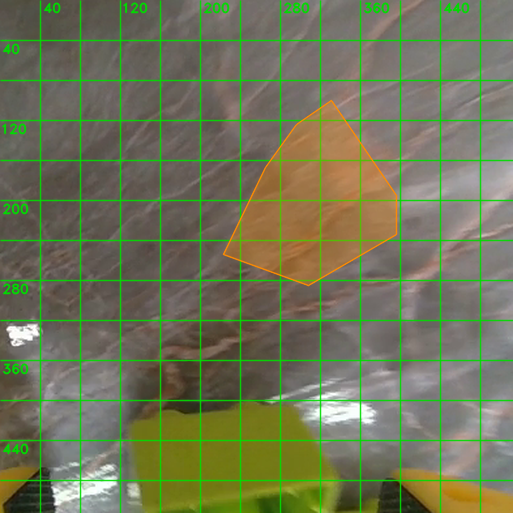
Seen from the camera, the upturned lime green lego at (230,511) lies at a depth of 3 in.
